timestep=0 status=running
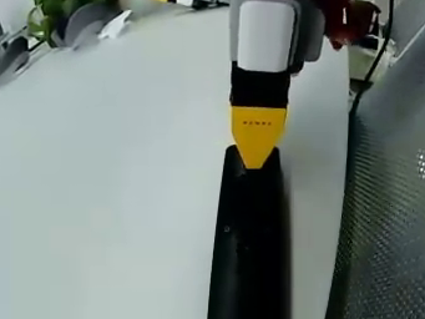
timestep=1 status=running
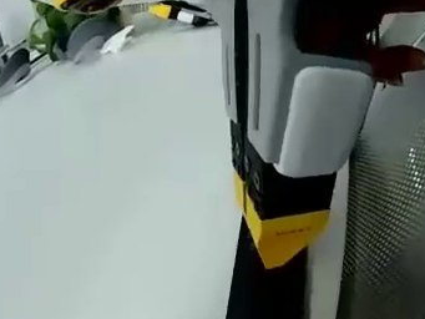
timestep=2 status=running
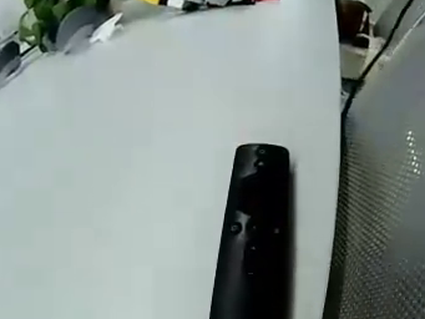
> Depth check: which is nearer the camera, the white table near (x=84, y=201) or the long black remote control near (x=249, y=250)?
the long black remote control
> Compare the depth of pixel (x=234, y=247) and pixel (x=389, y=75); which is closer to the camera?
pixel (x=234, y=247)
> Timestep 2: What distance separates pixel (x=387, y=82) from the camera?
0.172 m
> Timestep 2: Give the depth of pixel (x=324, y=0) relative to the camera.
0.565 m
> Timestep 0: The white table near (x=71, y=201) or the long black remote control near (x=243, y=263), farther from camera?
the white table
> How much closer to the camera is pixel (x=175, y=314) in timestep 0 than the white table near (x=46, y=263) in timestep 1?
0.032 m
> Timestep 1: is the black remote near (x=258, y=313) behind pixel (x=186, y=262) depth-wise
no
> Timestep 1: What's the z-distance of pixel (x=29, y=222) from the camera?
0.187 m
